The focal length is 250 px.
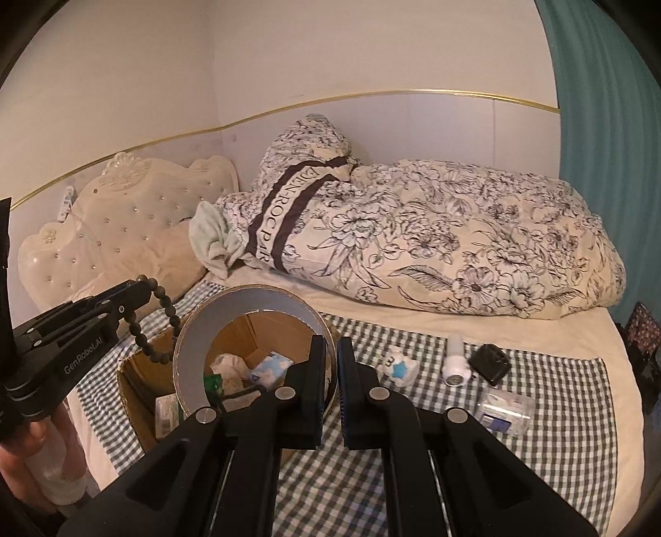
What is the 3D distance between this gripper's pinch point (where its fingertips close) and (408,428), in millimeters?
73

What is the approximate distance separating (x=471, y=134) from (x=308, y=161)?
2.501ft

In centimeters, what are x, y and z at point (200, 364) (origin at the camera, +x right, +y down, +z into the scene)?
(-8.2, 5.5, 14.0)

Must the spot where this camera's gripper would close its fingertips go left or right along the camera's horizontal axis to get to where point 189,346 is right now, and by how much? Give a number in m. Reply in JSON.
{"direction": "left", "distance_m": 0.086}

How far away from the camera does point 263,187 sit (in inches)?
28.05

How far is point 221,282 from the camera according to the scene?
75.8cm

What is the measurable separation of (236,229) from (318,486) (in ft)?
2.17

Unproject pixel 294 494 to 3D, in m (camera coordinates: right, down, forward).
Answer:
(-0.046, 0.284, 0.241)

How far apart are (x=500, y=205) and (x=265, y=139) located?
1.41 m

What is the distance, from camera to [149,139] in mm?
1108

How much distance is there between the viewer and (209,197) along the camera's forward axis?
149.9 centimetres

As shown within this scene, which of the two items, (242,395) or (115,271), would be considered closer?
(242,395)

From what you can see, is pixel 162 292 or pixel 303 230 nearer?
pixel 162 292

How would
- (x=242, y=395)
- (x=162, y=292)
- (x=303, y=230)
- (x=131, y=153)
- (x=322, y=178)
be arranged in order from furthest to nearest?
(x=131, y=153) → (x=322, y=178) → (x=303, y=230) → (x=242, y=395) → (x=162, y=292)

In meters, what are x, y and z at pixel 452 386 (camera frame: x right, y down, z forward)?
(0.206, 0.182, 0.365)

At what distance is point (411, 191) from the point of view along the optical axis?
2.032 ft

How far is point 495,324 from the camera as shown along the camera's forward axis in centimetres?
46.4

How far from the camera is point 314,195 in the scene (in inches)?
24.80

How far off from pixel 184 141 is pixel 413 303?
1.71 metres

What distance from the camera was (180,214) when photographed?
4.346 feet

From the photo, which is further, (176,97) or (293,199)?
(176,97)

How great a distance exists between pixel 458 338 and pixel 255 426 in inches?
17.55

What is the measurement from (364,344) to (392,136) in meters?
1.02

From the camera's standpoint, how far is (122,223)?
1014 mm

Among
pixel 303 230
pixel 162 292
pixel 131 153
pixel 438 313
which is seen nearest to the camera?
pixel 162 292

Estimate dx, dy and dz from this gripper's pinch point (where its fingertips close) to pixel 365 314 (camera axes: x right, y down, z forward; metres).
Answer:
(0.078, 0.045, 0.432)

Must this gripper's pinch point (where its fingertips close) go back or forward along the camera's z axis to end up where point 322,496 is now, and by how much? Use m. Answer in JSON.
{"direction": "forward", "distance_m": 0.108}
